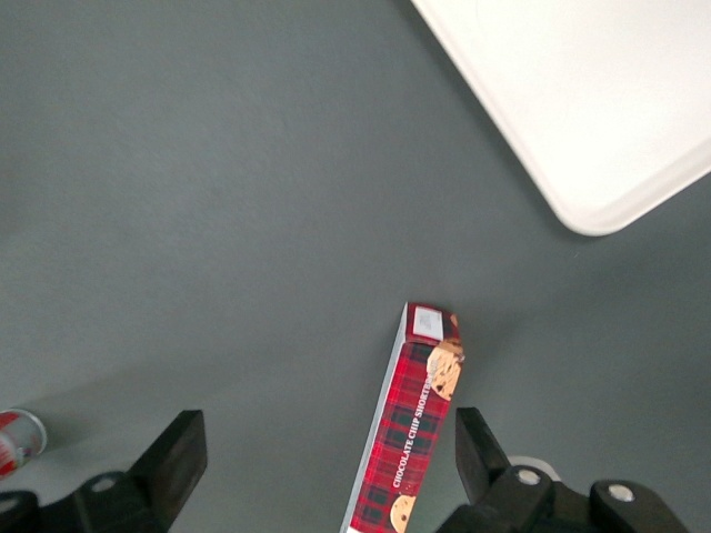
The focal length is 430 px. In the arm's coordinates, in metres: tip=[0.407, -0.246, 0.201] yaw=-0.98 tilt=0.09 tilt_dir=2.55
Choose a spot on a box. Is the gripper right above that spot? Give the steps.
Box: at (428, 355)
Going straight down, the gripper lands at: (363, 287)
Error right in the picture ≈ 0.047 m
Error up in the picture ≈ -0.025 m
Picture right, in the arm's axes = (cos(yaw), sin(yaw)) = (cos(-0.98), sin(-0.98)) = (0.557, -0.830)
Picture up, in the arm's axes = (-sin(yaw), cos(yaw)) = (0.830, 0.557)
Move = error right · picture right + error up · picture up = 0.047 · (0.557, -0.830) + (-0.025) · (0.830, 0.557) = (0.005, -0.053) m
Goal = tip + move = (0.407, -0.246) + (0.005, -0.053) = (0.412, -0.299) m
Length of the move = √(0.005² + (-0.053)²) = 0.053 m
Lined up (within 0.02 m)? 0.053 ≥ 0.02, so no
